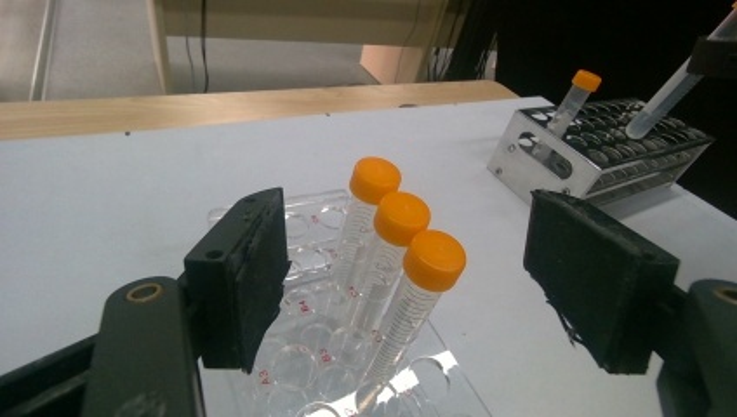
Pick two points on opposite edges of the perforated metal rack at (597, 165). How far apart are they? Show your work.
Real size: about 26.1 cm
Edges: (488, 163), (711, 142)
Size in the image = sqrt((711 - 488)^2 + (163 - 142)^2) = 224 px
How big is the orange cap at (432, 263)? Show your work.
Real size: about 2.2 cm
Edges: (421, 287), (447, 234)
Size in the image = sqrt((447 - 421)^2 + (287 - 234)^2) = 59 px
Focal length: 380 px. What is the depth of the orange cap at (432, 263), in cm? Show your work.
Distance from the camera = focal length * real size / size in the image = 380 * 2.2 / 59 = 14.2 cm
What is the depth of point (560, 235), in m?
0.091
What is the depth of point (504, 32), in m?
1.423
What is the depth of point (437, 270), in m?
0.127
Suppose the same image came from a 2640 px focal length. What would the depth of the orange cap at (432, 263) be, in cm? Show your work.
Distance from the camera = focal length * real size / size in the image = 2640 * 2.2 / 59 = 98.4 cm
